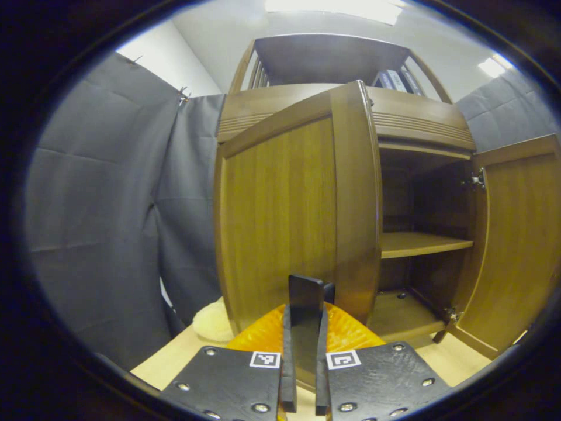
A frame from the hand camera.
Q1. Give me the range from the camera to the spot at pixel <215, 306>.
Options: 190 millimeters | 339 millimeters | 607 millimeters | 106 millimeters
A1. 607 millimeters

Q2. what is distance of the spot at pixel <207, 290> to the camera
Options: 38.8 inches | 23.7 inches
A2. 38.8 inches

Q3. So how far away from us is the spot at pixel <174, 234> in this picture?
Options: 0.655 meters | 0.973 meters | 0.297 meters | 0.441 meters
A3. 0.973 meters

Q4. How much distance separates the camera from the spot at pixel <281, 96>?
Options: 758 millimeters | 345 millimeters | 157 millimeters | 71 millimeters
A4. 345 millimeters

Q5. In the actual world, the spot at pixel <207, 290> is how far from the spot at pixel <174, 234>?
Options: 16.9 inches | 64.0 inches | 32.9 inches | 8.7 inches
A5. 16.9 inches

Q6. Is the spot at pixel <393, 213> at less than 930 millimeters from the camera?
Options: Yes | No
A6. Yes

